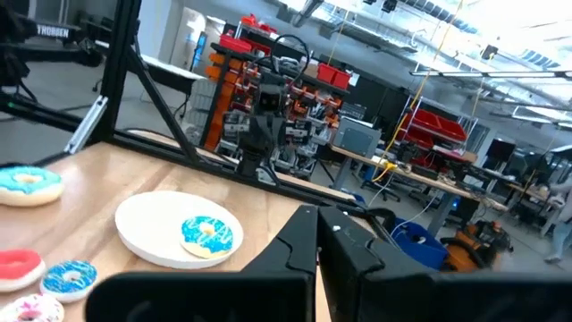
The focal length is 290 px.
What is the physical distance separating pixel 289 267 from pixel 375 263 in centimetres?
1.9

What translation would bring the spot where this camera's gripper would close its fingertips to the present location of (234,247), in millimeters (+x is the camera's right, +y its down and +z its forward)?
(-90, 109, 329)

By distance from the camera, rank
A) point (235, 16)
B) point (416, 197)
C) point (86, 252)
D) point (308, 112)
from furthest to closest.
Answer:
1. point (235, 16)
2. point (416, 197)
3. point (308, 112)
4. point (86, 252)

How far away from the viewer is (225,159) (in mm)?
823

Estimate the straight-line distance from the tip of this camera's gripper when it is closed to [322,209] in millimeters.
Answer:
12

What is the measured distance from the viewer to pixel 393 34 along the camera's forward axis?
445.2 cm

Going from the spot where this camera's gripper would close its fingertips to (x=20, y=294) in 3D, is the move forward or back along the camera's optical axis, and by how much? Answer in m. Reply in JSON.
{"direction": "forward", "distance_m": 0.172}

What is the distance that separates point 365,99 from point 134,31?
3912 mm

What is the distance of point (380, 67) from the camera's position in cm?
465.6

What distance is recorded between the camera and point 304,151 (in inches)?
87.81

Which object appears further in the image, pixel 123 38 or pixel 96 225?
pixel 123 38

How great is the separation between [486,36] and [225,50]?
3.90 metres

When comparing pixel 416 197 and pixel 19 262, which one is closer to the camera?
pixel 19 262

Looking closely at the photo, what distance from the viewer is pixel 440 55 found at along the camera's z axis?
14.558ft

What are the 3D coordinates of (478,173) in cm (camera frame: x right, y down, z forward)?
(233.8, 12.6, 352.6)

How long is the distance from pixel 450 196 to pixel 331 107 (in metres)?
1.55

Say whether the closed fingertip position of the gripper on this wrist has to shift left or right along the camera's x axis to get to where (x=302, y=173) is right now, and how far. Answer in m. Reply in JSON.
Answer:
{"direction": "right", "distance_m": 0.109}

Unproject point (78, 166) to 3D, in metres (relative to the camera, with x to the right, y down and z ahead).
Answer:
(-0.394, 0.008, 0.543)

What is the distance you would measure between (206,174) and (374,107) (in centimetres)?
387.1

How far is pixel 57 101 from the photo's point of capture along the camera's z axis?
9.166ft

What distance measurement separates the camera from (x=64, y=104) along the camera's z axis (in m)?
2.81

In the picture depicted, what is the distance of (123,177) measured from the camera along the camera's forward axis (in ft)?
1.85

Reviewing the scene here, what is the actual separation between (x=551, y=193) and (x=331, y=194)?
16.100ft

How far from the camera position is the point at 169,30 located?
4.46 meters

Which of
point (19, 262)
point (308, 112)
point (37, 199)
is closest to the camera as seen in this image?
point (19, 262)

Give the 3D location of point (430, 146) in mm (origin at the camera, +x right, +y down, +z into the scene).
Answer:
(1815, -210, 3675)

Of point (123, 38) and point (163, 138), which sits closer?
point (123, 38)
